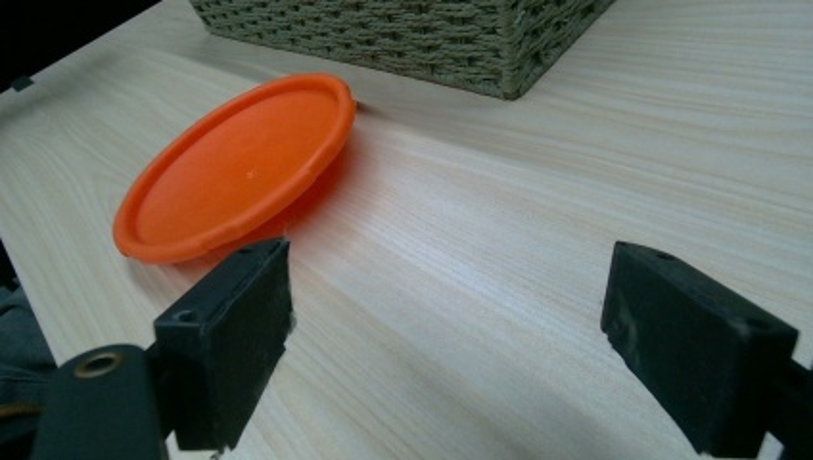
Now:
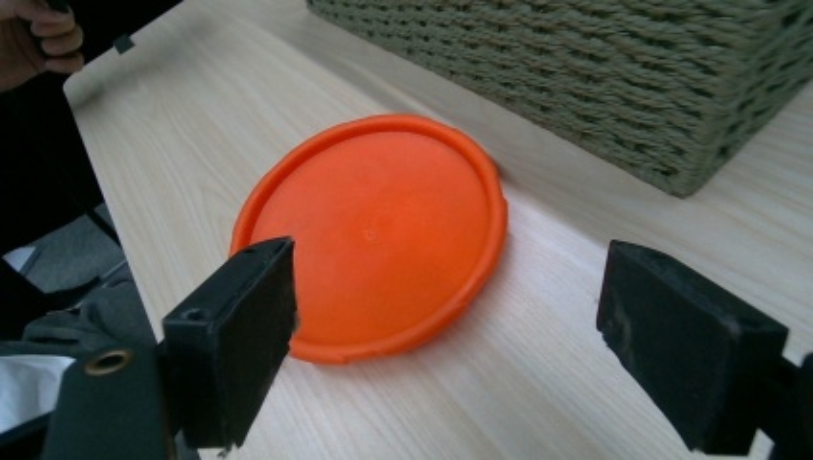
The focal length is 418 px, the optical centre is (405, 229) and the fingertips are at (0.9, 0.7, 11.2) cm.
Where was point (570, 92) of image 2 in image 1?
[411, 28]
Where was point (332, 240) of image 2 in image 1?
[218, 189]
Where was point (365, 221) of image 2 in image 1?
[248, 166]
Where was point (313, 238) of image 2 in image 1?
[200, 190]
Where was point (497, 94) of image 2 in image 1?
[364, 55]
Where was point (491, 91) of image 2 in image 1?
[359, 54]
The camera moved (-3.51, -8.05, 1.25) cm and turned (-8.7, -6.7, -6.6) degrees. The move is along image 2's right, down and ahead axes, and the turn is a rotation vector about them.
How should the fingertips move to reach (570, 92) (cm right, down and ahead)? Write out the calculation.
Match in image 1: (411, 28)
Lens distortion: small
Corrected for the turn = (411, 28) rotated by (8.7, 6.7, 6.6) degrees = (493, -55)
Disparity in y = -55 − 92 = -147 px
Pixels from centre = -55 − 229 = -284 px
Depth = (focal length × move down − pixels from centre × move ahead) / disparity = (418 × (-8.05) − (-284) × 1.25) / (-147) = (-3364.9 − (-355)) / (-147) = -3009.9 / (-147) = 20.5 cm
Right of the camera = (x − centre x) × depth / focal length = (570 − 405) × 20.5 / 418 = 8.1 cm
Down from the camera = (y − centre y) × depth / focal length = (92 − 229) × 20.5 / 418 = -6.7 cm
Offset = (right, down, depth) − fingertips = (8.1, -6.7, 20.5) − (0.9, 0.7, 11.2) = (7.2, -7.4, 9.3) cm
Between the fingers? no
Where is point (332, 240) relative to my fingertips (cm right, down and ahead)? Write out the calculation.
Match in image 1: (218, 189)
Lens distortion: small
Corrected for the turn = (218, 189) rotated by (8.7, 6.7, 6.6) degrees = (279, 108)
Disparity in y = 108 − 240 = -132 px
Pixels from centre = 108 − 229 = -121 px
Depth = (focal length × move down − pixels from centre × move ahead) / disparity = (418 × (-8.05) − (-121) × 1.25) / (-132) = (-3364.9 − (-151.25)) / (-132) = -3213.65 / (-132) = 24.3 cm
Right of the camera = (x − centre x) × depth / focal length = (332 − 405) × 24.3 / 418 = -4.2 cm
Down from the camera = (y − centre y) × depth / focal length = (240 − 229) × 24.3 / 418 = 0.6 cm
Offset = (right, down, depth) − fingertips = (-4.2, 0.6, 24.3) − (0.9, 0.7, 11.2) = (-5.1, -0.1, 13.1) cm
Between the fingers? no
